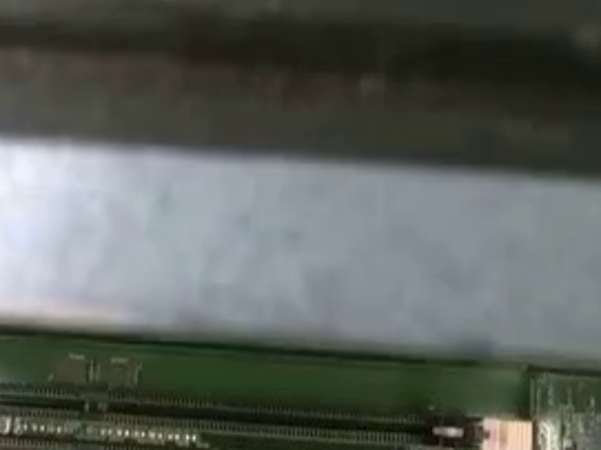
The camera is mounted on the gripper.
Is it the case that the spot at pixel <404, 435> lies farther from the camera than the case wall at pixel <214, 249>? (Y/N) Y
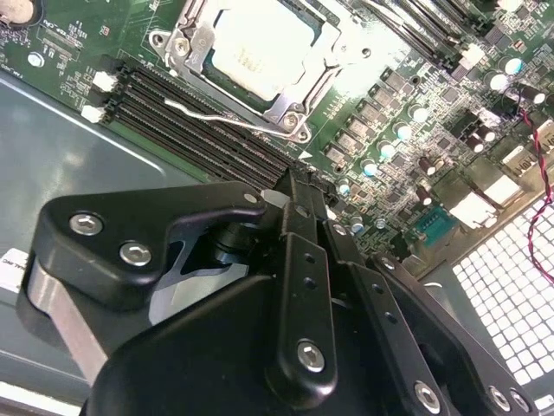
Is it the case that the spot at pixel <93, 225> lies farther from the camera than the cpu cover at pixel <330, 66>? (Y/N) N
